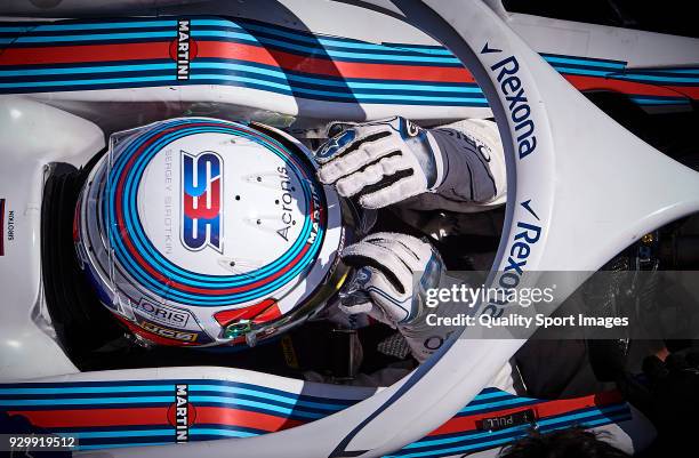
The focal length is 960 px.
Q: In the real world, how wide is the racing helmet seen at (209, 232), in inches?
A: 10.3 in
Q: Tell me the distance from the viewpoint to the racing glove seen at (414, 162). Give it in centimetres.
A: 109.7 cm
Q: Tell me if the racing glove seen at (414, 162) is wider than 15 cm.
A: No
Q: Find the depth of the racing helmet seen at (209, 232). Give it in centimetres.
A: 109.9 cm
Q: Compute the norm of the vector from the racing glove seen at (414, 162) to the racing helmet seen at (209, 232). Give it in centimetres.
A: 24.6 cm
